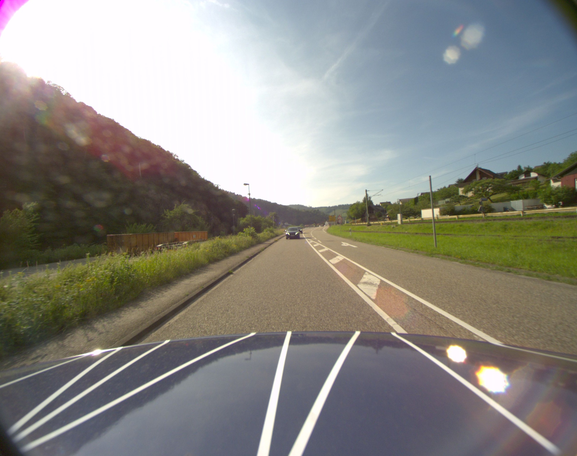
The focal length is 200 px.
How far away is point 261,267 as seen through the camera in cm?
877

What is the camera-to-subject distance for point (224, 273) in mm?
7407

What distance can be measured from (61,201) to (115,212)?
1412cm

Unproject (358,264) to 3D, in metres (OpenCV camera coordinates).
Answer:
(3.02, 1.51, 8.90)

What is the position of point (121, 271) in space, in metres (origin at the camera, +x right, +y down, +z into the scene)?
(-4.14, 1.01, 5.01)

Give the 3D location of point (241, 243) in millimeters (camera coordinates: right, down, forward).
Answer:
(-3537, 967, 14850)

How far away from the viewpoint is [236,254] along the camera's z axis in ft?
41.3

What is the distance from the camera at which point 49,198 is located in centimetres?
6128

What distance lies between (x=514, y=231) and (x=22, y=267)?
3718 cm

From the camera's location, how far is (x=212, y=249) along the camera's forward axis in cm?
1129

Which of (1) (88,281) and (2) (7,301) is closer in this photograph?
(2) (7,301)

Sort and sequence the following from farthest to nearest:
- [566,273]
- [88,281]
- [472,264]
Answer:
[472,264], [566,273], [88,281]

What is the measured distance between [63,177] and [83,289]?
359 feet

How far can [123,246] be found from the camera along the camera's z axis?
64.4 feet

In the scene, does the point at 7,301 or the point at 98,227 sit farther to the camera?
the point at 98,227

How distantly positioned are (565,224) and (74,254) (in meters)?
38.5

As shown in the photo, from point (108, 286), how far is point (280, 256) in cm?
834

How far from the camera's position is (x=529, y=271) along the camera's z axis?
5658 mm

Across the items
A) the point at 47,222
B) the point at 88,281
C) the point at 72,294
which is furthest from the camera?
the point at 47,222

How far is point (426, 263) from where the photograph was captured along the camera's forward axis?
8.44 m

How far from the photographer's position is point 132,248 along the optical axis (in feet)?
64.8

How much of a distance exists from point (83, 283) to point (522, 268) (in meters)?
11.6

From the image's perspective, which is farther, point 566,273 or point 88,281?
point 566,273
